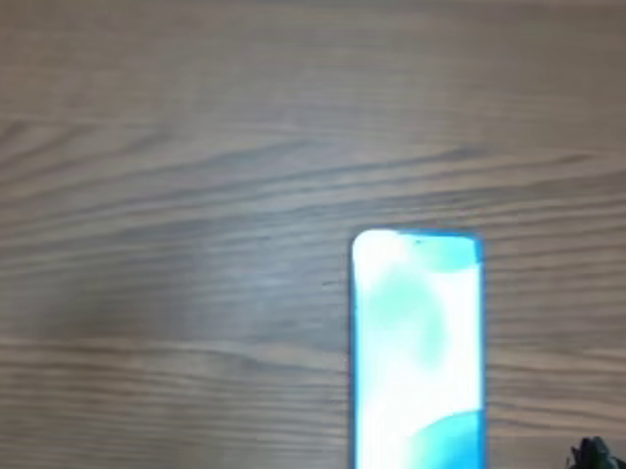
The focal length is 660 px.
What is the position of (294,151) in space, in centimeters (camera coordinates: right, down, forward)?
(-1.2, -4.8, 39.2)

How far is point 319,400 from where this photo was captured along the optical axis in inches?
14.79

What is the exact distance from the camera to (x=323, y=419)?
375mm

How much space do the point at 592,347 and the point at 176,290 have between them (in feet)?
0.82

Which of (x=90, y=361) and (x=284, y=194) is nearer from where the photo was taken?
(x=90, y=361)

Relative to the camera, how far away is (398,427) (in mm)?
374

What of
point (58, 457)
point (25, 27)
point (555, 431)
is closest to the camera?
point (58, 457)

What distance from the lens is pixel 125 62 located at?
380mm

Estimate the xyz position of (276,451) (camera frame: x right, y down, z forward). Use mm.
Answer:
(-21, 122, 368)

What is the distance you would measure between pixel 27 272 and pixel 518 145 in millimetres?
300

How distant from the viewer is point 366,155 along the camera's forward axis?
1.310 ft

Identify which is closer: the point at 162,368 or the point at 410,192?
the point at 162,368

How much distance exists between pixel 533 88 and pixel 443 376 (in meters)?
0.19

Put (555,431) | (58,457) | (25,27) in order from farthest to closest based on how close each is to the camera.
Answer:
(555,431) > (25,27) > (58,457)

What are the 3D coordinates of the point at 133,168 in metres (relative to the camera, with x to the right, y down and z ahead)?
(-0.103, -0.038, 0.373)

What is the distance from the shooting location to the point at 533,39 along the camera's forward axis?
1.406 feet

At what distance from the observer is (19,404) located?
0.35 m

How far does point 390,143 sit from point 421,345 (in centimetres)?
12.0

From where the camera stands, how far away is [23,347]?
1.147 feet

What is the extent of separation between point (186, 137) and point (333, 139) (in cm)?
8.6

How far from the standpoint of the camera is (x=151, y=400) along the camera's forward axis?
359 millimetres

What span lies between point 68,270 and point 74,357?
0.05 meters
